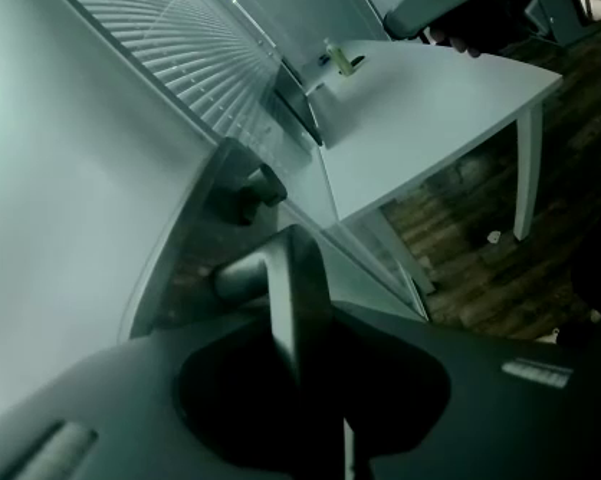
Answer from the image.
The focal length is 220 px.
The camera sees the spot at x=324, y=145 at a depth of 24.7 inches.
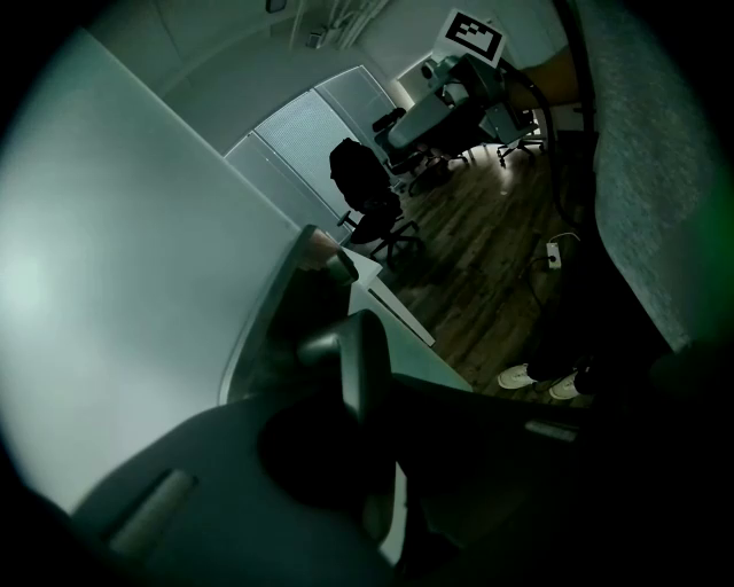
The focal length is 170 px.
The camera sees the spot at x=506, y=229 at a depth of 41.0 inches.
